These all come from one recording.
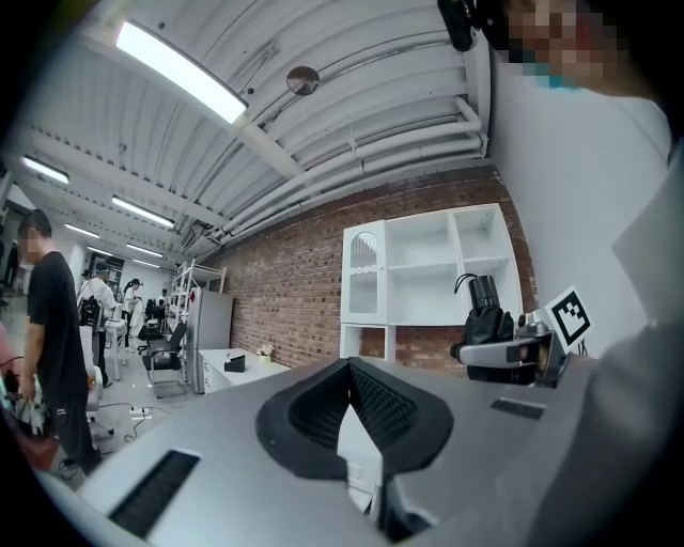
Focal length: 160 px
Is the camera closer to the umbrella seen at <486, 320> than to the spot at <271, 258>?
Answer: Yes.
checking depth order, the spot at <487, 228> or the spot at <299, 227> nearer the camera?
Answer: The spot at <487, 228>.
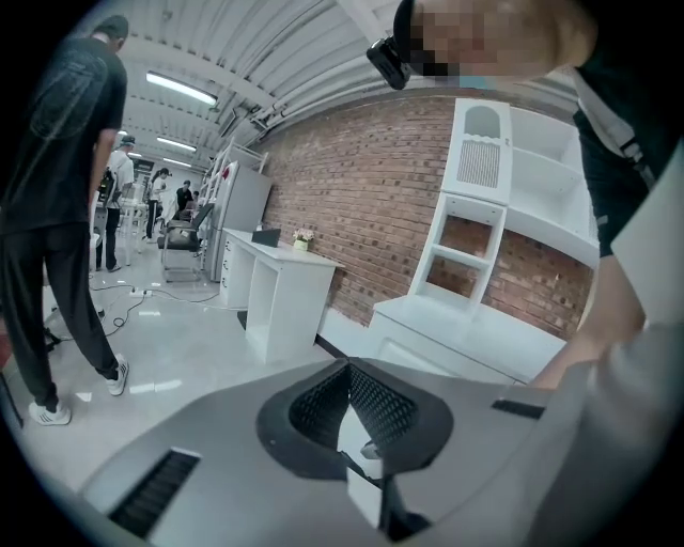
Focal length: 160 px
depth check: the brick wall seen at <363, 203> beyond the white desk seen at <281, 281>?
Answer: Yes.
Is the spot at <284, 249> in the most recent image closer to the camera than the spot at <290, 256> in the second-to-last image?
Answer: Yes.
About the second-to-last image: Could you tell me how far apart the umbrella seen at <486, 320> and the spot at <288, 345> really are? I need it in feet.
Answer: Approx. 5.6 feet.
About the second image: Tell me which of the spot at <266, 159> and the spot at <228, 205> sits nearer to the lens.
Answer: The spot at <228, 205>.
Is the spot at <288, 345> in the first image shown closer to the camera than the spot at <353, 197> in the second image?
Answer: No.
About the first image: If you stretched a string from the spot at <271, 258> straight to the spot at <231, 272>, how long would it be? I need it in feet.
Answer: Approx. 4.0 feet.
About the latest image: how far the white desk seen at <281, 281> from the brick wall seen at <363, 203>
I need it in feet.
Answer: Approx. 2.8 feet.
